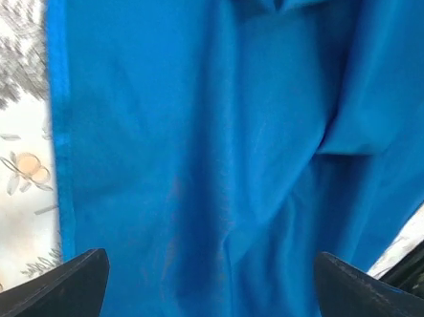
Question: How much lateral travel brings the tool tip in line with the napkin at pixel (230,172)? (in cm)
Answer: 1.1 cm to the right.

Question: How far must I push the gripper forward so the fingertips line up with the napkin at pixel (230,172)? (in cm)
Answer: 6.9 cm.

